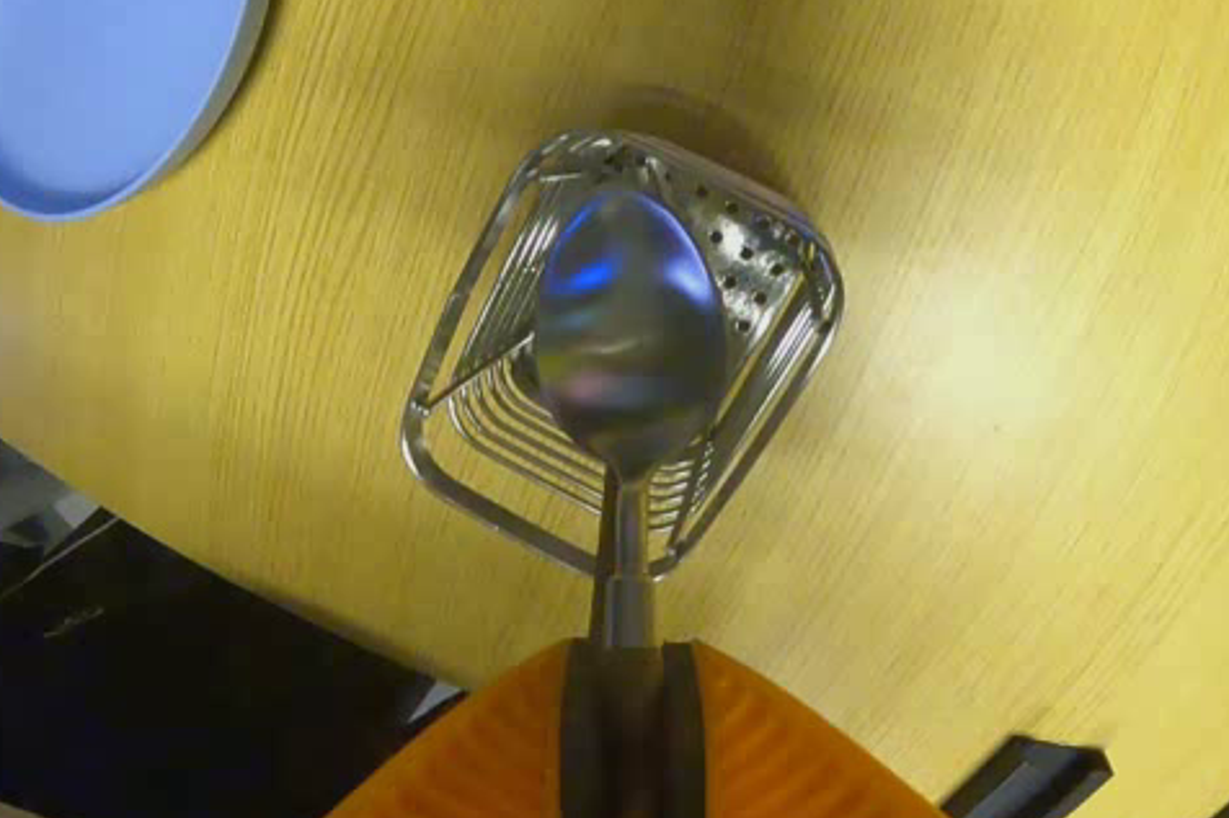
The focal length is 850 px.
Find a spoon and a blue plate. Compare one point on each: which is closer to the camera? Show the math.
Spoon: pixel (628, 316), depth ~ 15.9 cm
Blue plate: pixel (99, 19), depth ~ 27.8 cm
Compare the depths: 15.9 < 27.8
Answer: spoon
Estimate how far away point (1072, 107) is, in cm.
22.6
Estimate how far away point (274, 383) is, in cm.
30.3
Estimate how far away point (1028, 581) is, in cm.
26.0
